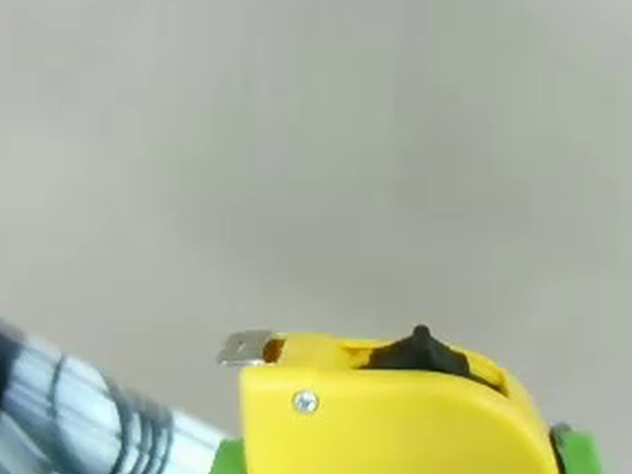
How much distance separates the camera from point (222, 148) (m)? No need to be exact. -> 0.29 m.
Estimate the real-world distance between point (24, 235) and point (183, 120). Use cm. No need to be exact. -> 9 cm.
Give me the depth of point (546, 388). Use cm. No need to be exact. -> 33 cm.
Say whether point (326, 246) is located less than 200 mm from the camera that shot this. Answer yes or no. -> No.
